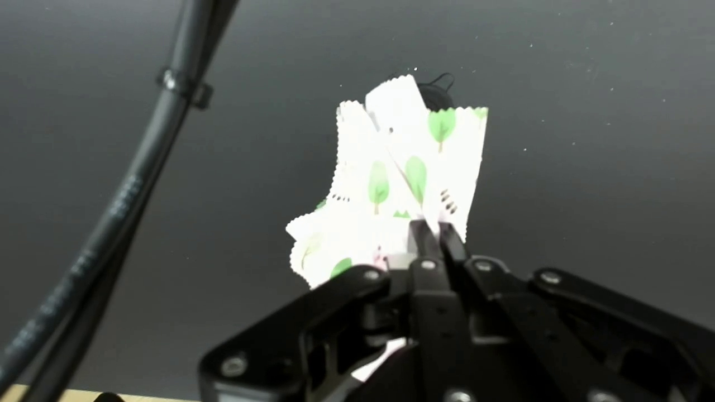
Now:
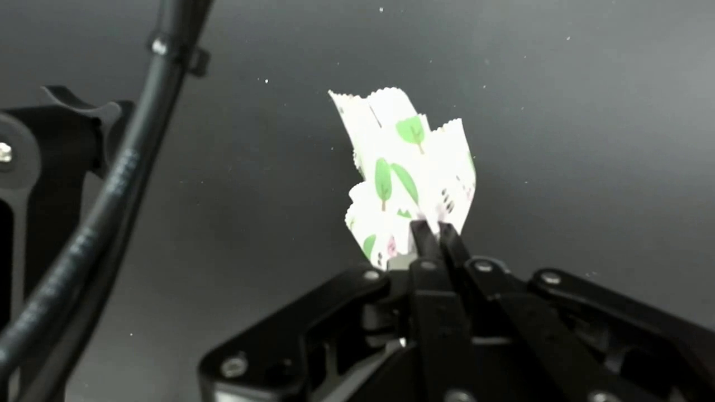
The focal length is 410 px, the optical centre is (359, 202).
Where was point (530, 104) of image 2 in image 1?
[656, 29]
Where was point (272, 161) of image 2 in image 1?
hidden
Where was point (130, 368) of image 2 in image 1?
hidden
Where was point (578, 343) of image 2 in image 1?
on the gripper
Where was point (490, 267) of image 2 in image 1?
on the gripper
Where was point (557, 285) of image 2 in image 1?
on the gripper
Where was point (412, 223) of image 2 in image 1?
moved
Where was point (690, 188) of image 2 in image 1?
out of view
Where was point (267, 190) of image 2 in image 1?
hidden
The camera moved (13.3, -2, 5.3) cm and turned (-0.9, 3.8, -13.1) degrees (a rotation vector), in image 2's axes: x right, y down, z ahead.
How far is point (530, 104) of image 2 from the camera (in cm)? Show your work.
In image 1: (656, 29)
Lens distortion: small
Without the rotation = (656, 29) rotated by (0.9, -3.8, 13.1) degrees = (648, 96)
Disparity in x = 648 − 530 = 118 px
Pixels from centre = 648 − 359 = 289 px
Depth = (focal length × move right − pixels from centre × move ahead) / disparity = (410 × 13.3 − 289 × 5.3) / 118 = (5453 − 1531.7) / 118 = 3921.3 / 118 = 33.2 cm
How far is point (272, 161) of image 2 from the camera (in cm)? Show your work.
In image 1: hidden, so can't triangulate
Estimated depth ≈ 35.4 cm
